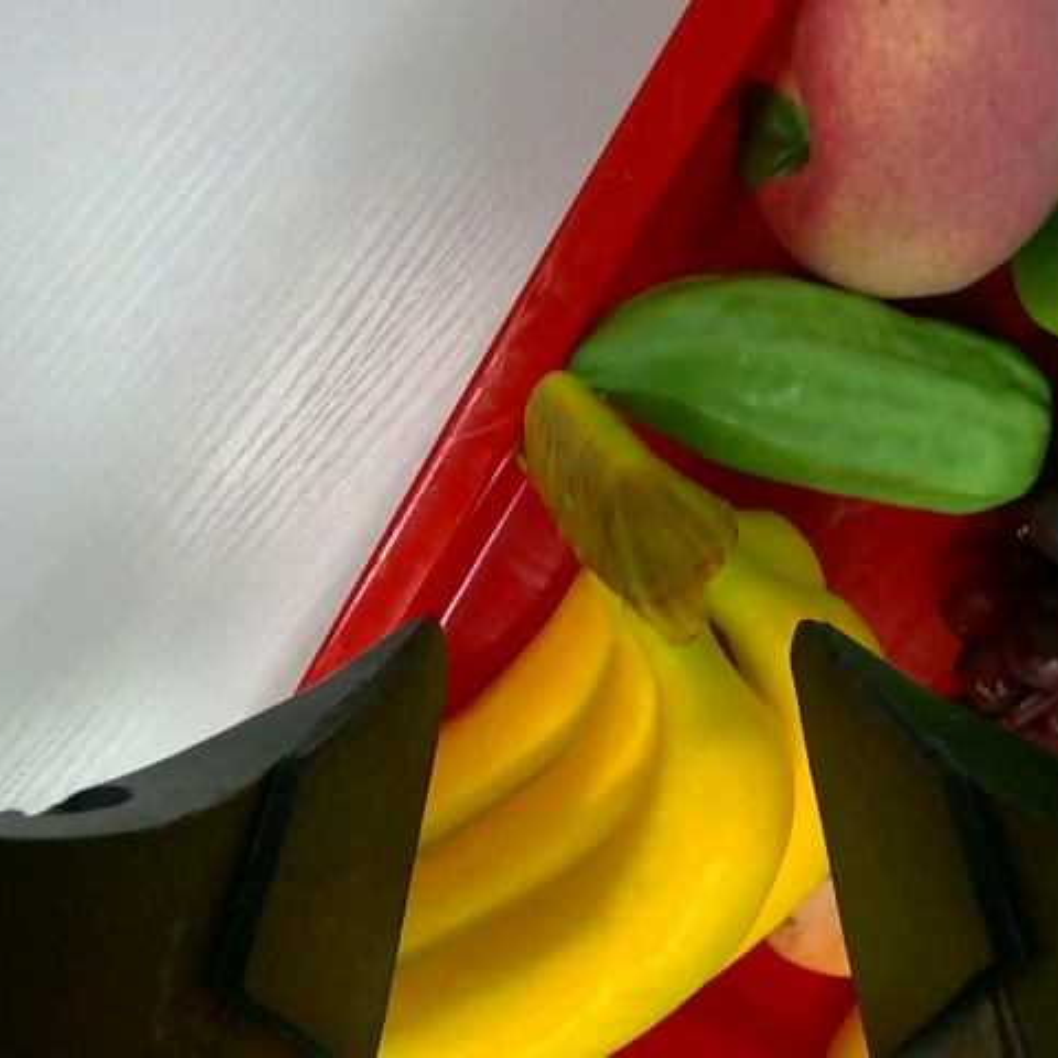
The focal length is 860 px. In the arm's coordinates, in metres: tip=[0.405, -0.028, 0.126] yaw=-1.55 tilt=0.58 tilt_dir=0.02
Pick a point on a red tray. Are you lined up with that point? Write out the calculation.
Red tray: pixel (611, 241)
Going straight down, the gripper lands at: (626, 598)
Offset right in the picture ≈ -0.004 m
Offset up in the picture ≈ 0.069 m
Picture right, in the arm's axes = (cos(yaw), sin(yaw)) = (cos(-1.55), sin(-1.55)) = (0.021, -1.000)
Picture up, in the arm's axes = (-sin(yaw), cos(yaw)) = (1.000, 0.021)
Move = offset right * picture right + offset up * picture up = -0.004 * (0.021, -1.000) + 0.069 * (1.000, 0.021) = (0.069, 0.005) m
New position = tip + move = (0.405, -0.028) + (0.069, 0.005) = (0.474, -0.023) m
Distance to move = sqrt(0.069^2 + 0.005^2) = 0.069 m
Lined up (within 0.02 m)? 0.069 >= 0.02, so no
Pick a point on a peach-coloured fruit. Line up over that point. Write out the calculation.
Peach-coloured fruit: pixel (948, 109)
Going straight down, the gripper lands at: (626, 598)
Offset right in the picture ≈ 0.059 m
Offset up in the picture ≈ 0.093 m
Picture right, in the arm's axes = (cos(yaw), sin(yaw)) = (cos(-1.55), sin(-1.55)) = (0.021, -1.000)
Picture up, in the arm's axes = (-sin(yaw), cos(yaw)) = (1.000, 0.021)
Move = offset right * picture right + offset up * picture up = 0.059 * (0.021, -1.000) + 0.093 * (1.000, 0.021) = (0.094, -0.057) m
New position = tip + move = (0.405, -0.028) + (0.094, -0.057) = (0.499, -0.085) m
Distance to move = sqrt(0.094^2 + (-0.057)^2) = 0.110 m
Already lined up (within 0.02 m)? 0.110 >= 0.02, so no
